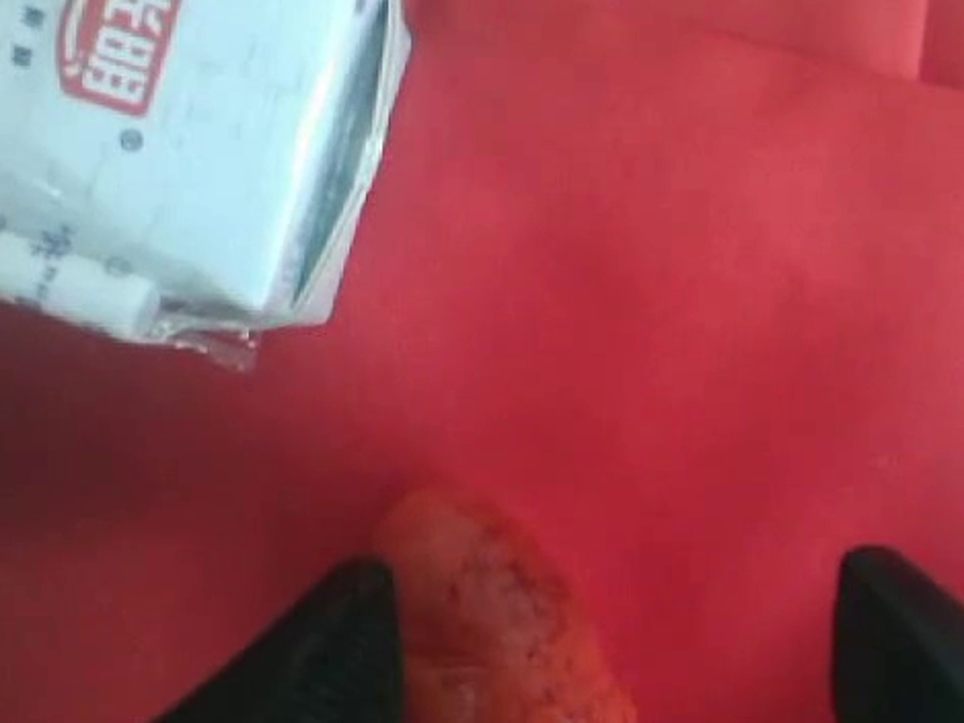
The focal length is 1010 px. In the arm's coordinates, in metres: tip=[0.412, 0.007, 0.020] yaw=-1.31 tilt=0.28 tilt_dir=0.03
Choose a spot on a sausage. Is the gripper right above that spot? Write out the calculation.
Sausage: at (525, 715)
Going straight down, the gripper lands at: (596, 558)
Error right in the image ≈ -0.011 m
Error up in the image ≈ -0.015 m
Image right, in the arm's axes = (cos(yaw), sin(yaw)) = (cos(-1.31), sin(-1.31)) = (0.258, -0.966)
Image up, in the arm's axes = (-sin(yaw), cos(yaw)) = (0.966, 0.258)
Move = error right × image right + error up × image up = -0.011 × (0.258, -0.966) + (-0.015) × (0.966, 0.258) = (-0.017, 0.007) m
New position = tip + move = (0.412, 0.007) + (-0.017, 0.007) = (0.395, 0.014) m
Length of the move = √((-0.017)² + 0.007²) = 0.018 m
Lined up (within 0.02 m)? 0.018 < 0.02, so yes
